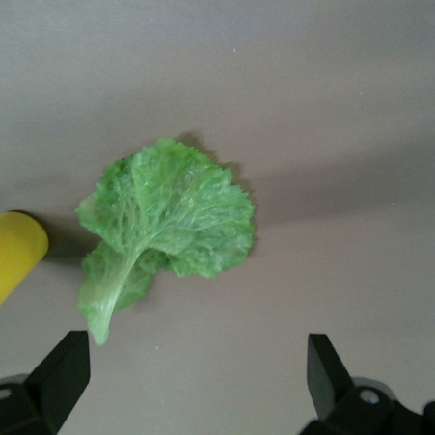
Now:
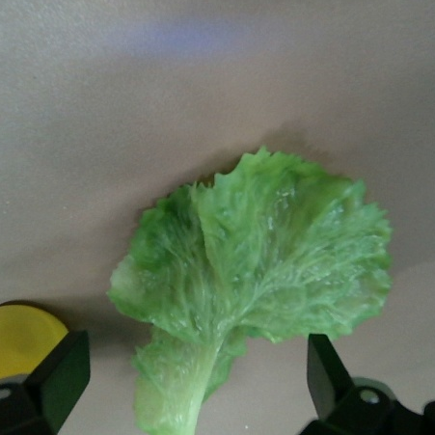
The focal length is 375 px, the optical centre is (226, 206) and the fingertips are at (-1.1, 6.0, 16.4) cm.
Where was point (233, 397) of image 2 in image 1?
[150, 319]
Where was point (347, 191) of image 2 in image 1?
[219, 174]
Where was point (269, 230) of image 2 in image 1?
[176, 190]
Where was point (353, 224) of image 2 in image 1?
[225, 197]
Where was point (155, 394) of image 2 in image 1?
[92, 286]
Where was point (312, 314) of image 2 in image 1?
[197, 251]
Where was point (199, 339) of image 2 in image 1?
[123, 251]
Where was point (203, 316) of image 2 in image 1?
[129, 237]
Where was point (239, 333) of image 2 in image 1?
[153, 257]
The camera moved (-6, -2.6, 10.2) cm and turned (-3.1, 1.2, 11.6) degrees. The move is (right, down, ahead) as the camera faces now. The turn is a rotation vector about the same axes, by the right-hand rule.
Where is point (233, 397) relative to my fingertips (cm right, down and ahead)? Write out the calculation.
Match in image 1: (150, 319)
Lens distortion: small
Without the rotation = (150, 319) rotated by (3.1, -1.2, -11.6) degrees = (165, 311)
Parallax in y = 311 - 397 = -86 px
Pixels from centre = 311 - 206 = 105 px
Depth = (focal length × move down - pixels from centre × move ahead) / parallax = (375 × (-2.6) - 105 × 10.2) / (-86) = (-975 - 1071) / (-86) = -2046 / (-86) = 23.8 cm
Right of the camera = (x - centre x) × depth / focal length = (233 - 226) × 23.8 / 375 = 0.4 cm
Down from the camera = (y - centre y) × depth / focal length = (397 - 206) × 23.8 / 375 = 12.1 cm
Offset = (right, down, depth) - fingertips = (0.4, 12.1, 23.8) - (-1.1, 6.0, 16.4) = (1.5, 6.1, 7.4) cm
Between the fingers? no
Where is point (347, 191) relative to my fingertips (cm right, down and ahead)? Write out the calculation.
Match in image 1: (219, 174)
Lens distortion: small
Without the rotation = (219, 174) rotated by (3.1, -1.2, -11.6) degrees = (203, 156)
Parallax in x = 203 - 347 = -144 px
Pixels from centre = 203 - 226 = -23 px
Depth = (focal length × move right - pixels from centre × move ahead) / parallax = (375 × (-6) - (-23) × 10.2) / (-144) = (-2250 - (-234.6)) / (-144) = -2015.4 / (-144) = 14.0 cm
Right of the camera = (x - centre x) × depth / focal length = (347 - 226) × 14.0 / 375 = 4.5 cm
Down from the camera = (y - centre y) × depth / focal length = (191 - 206) × 14.0 / 375 = -0.6 cm
Offset = (right, down, depth) - fingertips = (4.5, -0.6, 14.0) - (-1.1, 6.0, 16.4) = (5.6, -6.6, -2.4) cm
Between the fingers? no
